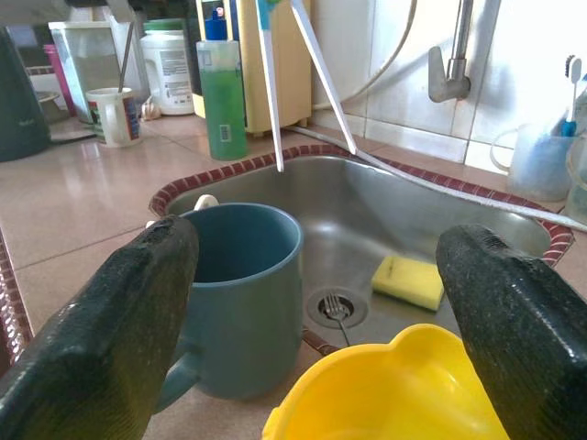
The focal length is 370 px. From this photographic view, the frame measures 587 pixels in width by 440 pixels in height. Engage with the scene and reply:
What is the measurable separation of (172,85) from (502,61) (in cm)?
65.6

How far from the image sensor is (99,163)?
23.17 inches

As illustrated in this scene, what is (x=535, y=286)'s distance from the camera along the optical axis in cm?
6.5

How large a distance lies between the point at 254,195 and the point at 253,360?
0.42m

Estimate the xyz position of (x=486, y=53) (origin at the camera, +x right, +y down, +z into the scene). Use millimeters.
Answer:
(258, -215, 487)

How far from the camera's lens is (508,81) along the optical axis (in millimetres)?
478

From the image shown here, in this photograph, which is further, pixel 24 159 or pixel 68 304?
pixel 24 159

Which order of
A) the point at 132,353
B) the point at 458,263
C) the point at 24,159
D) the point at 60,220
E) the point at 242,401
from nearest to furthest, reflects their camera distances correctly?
the point at 132,353
the point at 458,263
the point at 242,401
the point at 60,220
the point at 24,159

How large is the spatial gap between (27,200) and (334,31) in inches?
21.74

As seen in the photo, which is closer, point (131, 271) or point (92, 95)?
point (131, 271)

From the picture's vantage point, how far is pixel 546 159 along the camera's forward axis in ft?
1.36

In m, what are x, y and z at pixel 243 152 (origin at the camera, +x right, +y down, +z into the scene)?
(-0.080, -0.101, 0.597)

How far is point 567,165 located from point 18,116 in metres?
0.78

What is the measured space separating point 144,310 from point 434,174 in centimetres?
51.6

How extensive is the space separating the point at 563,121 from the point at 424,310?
278mm

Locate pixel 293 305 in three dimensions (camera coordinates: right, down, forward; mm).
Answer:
(0, 47, 192)

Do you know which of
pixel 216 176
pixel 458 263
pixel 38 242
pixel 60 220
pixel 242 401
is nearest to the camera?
pixel 458 263

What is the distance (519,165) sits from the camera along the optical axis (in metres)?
0.44

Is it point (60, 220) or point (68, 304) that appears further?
point (60, 220)

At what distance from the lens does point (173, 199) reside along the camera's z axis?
1.617ft

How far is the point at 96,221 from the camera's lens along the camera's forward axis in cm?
41.5

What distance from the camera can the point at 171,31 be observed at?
0.80m

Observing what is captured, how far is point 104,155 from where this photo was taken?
2.048 ft
